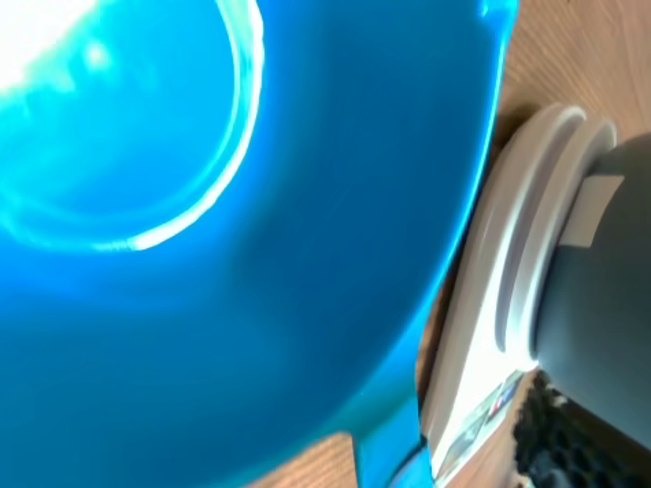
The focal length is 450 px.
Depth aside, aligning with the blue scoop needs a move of 3.1 cm to the left and 4.9 cm up.
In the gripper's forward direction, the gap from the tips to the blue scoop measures 1.8 cm.
